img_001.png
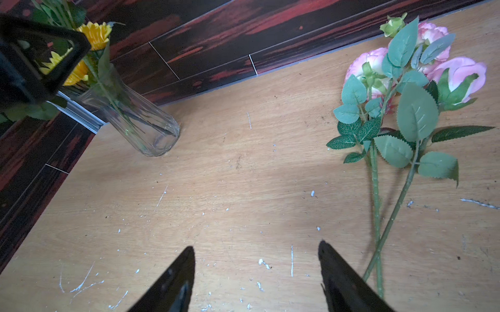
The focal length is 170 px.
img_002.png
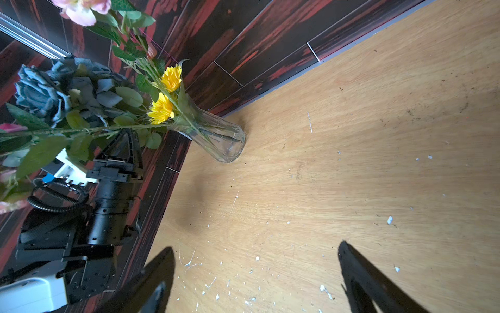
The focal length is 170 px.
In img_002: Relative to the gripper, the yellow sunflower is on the left.
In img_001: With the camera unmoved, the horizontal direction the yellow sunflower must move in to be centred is right.
